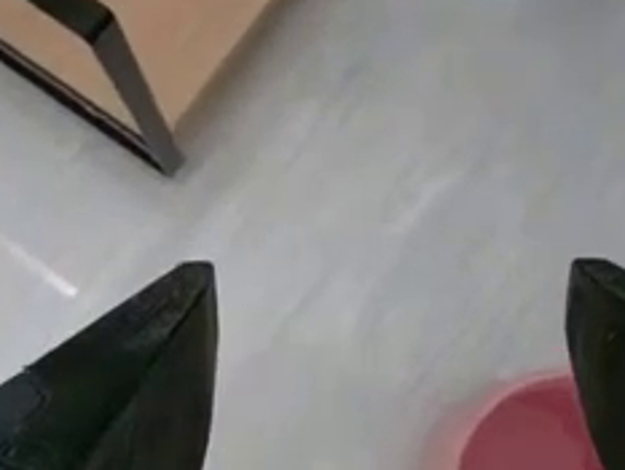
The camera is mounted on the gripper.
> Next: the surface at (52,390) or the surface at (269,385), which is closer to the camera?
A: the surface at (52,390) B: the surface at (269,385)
A
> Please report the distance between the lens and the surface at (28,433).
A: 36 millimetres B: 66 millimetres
B
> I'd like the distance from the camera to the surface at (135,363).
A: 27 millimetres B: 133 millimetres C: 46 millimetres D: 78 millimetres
D
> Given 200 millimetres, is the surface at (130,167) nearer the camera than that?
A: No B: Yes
A
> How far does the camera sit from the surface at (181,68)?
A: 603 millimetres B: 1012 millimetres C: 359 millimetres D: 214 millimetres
C
